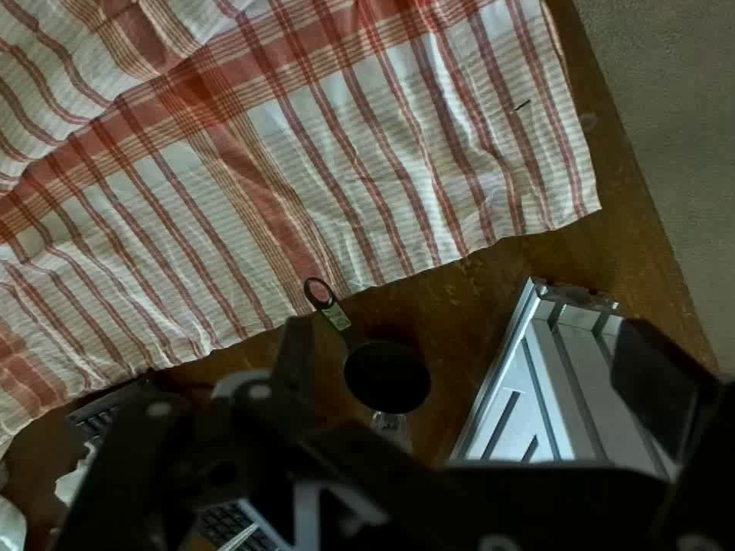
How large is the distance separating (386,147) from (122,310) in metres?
0.312

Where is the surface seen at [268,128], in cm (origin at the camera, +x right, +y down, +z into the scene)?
(-8.0, -11.8, 45.2)

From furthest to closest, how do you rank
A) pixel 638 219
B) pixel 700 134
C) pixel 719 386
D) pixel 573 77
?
pixel 700 134, pixel 638 219, pixel 573 77, pixel 719 386

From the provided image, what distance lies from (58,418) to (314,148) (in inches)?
17.72

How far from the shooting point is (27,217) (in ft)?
1.662

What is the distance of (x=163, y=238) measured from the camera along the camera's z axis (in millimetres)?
509

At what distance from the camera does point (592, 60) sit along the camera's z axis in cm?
40.9

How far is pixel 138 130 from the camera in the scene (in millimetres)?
458

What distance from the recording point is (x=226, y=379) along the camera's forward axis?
58.5 cm

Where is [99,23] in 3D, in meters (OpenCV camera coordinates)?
(-0.199, -0.188, 0.414)

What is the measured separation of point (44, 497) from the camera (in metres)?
0.719

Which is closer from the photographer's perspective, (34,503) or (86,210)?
(86,210)

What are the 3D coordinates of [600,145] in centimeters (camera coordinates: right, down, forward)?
(18.0, -10.1, 43.8)

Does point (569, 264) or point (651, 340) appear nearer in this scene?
point (651, 340)

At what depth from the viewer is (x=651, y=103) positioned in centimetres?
115.9

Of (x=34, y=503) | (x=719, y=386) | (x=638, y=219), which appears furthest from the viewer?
(x=34, y=503)

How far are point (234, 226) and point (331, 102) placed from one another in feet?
0.464

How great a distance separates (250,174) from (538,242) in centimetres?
25.1

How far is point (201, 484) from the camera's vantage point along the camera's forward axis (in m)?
0.111

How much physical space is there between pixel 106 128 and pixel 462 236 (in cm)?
30.8

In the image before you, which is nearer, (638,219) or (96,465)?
(96,465)

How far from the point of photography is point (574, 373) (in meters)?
0.411

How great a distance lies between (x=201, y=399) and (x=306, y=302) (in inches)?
6.93
